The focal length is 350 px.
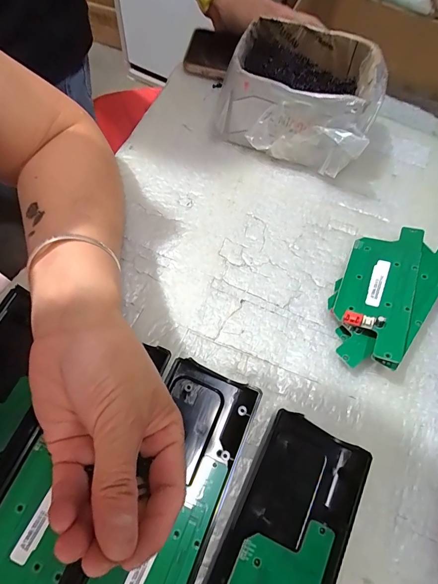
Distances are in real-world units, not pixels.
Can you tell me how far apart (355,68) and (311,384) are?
293 mm

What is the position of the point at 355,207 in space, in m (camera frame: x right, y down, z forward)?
(0.136, -0.084, 0.347)

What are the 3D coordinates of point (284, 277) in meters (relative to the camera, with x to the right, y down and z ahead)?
(0.058, -0.013, 0.308)

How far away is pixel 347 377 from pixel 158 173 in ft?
0.83

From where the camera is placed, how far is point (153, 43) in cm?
118.3

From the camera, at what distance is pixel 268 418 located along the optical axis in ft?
0.85

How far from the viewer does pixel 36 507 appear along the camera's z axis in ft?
0.72

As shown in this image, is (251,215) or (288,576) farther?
(251,215)

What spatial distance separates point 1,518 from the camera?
0.704 ft

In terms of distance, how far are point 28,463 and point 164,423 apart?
110mm

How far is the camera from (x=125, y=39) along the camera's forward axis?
1.34 meters

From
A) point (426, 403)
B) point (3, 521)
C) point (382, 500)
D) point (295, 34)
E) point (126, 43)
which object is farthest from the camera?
point (126, 43)

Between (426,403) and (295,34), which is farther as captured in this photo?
(295,34)

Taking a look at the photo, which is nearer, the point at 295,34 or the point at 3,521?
the point at 3,521

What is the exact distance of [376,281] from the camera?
289 mm

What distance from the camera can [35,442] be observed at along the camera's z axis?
23.2cm

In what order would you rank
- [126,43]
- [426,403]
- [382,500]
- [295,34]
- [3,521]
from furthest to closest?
[126,43] → [295,34] → [426,403] → [382,500] → [3,521]

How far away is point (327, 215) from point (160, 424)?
251mm

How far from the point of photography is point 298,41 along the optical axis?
32.8 cm

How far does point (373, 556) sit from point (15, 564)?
0.23 metres

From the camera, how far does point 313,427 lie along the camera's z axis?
24.7 centimetres

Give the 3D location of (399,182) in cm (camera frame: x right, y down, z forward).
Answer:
(18.9, -11.5, 36.7)
